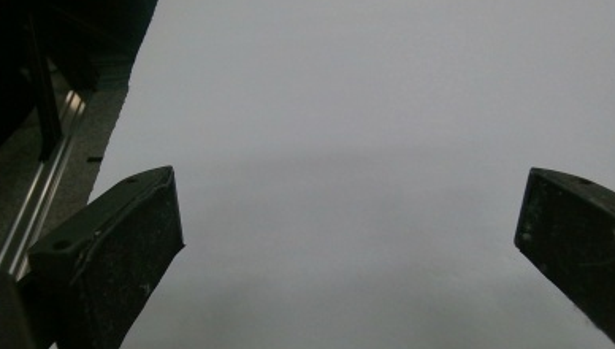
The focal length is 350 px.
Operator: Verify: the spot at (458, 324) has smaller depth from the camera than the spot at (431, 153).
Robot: Yes.
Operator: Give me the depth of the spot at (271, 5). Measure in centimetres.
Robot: 26.3 cm.
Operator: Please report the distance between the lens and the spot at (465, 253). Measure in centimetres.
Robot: 13.8 cm.
